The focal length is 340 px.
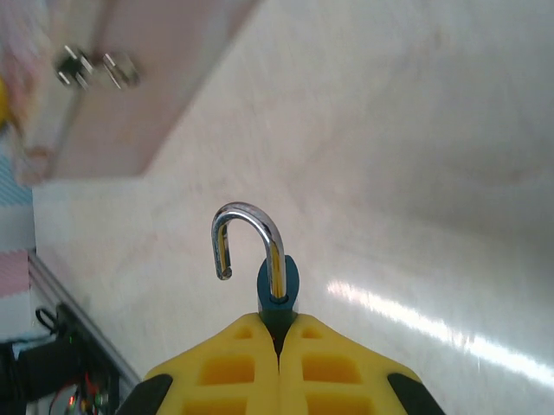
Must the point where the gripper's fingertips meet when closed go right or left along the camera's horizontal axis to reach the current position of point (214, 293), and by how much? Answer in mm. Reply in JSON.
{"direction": "left", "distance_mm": 41}

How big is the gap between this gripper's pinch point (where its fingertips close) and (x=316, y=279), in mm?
79

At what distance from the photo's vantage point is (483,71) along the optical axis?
11.2 cm

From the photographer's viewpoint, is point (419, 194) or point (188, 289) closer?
point (419, 194)

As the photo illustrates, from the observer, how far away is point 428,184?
0.419 feet

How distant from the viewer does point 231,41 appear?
0.637ft

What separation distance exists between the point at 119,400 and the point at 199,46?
379mm

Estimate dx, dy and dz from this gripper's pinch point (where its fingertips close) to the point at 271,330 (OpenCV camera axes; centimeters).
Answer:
(-0.2, -0.5, -1.0)

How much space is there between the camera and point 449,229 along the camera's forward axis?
0.406 ft

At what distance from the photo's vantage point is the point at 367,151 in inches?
5.64

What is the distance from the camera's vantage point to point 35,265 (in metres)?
0.61

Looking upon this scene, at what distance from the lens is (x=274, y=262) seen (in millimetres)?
84

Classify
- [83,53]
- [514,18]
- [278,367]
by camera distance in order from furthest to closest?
[83,53] → [514,18] → [278,367]

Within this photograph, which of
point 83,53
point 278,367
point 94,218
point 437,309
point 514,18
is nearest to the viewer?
point 278,367

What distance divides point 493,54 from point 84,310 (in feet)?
1.59

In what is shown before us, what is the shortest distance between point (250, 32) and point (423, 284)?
0.15 meters

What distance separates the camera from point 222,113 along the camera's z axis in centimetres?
20.6

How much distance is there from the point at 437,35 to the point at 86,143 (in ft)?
0.67

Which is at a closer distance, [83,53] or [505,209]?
[505,209]

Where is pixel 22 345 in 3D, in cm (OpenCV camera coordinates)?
(-30.3, 16.6, 40.8)

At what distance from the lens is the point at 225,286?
220mm

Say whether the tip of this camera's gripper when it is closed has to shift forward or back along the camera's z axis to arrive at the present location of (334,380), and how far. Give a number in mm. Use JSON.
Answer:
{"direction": "back", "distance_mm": 20}

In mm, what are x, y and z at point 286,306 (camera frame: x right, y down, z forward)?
(3, 25, 87)

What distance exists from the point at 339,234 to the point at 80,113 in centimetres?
15.8

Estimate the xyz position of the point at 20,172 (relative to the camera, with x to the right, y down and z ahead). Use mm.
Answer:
(-159, -23, 213)

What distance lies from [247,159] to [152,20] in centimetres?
8.3
